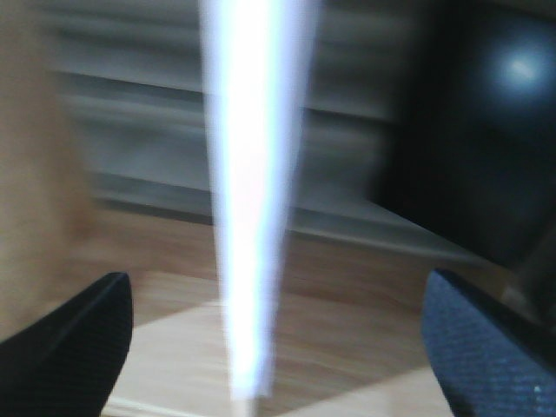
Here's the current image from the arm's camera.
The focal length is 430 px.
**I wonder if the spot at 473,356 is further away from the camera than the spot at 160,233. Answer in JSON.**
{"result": false}

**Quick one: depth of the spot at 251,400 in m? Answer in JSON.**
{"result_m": 0.535}

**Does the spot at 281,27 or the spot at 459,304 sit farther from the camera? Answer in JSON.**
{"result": "spot at 281,27"}

